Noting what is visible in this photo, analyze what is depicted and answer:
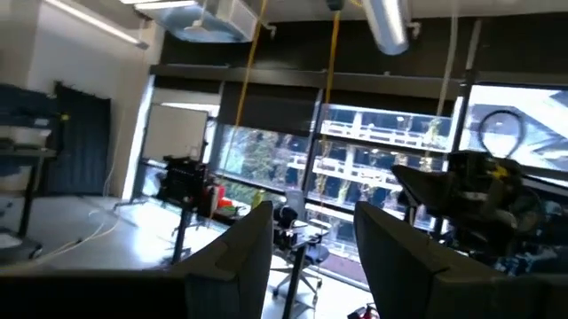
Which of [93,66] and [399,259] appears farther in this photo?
[93,66]

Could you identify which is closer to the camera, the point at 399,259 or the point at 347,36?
the point at 399,259

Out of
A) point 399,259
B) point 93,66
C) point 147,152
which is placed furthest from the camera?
point 147,152

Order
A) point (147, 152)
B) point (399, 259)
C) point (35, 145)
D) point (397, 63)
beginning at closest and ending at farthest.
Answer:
point (399, 259)
point (35, 145)
point (397, 63)
point (147, 152)

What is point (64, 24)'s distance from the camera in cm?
358.7

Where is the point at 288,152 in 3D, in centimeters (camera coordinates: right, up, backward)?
(3.3, 13.2, -397.2)

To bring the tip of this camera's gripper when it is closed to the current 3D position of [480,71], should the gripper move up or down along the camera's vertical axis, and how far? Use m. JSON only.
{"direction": "up", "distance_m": 0.986}

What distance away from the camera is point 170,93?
4.83 meters

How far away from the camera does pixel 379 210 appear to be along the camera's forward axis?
0.10 metres

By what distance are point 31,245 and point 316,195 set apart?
10.094ft

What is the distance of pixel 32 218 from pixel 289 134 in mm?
3448

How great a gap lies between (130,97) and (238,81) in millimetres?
1858

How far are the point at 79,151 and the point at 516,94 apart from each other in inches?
222.73

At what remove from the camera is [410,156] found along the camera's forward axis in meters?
3.40

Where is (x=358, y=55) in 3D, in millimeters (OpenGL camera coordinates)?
(918, 1357, -3623)

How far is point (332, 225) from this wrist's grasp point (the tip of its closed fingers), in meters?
3.66

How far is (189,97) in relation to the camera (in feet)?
15.36

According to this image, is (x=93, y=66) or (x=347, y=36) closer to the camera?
(x=347, y=36)

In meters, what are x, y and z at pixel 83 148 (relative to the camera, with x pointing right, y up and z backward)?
(-3.058, 0.212, -4.294)

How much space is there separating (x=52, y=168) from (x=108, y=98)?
1.26 m

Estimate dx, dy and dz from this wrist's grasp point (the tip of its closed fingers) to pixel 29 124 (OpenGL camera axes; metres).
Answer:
(-2.344, 0.365, -2.473)

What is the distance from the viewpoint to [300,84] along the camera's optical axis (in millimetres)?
3933

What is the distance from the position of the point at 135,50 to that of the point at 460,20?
14.865 feet

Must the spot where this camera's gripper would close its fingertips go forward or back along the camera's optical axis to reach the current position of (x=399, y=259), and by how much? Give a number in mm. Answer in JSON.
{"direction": "back", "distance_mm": 38}

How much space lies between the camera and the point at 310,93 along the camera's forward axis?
3.92 meters

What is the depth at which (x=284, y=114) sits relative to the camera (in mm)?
4038

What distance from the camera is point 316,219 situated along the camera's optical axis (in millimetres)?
3517
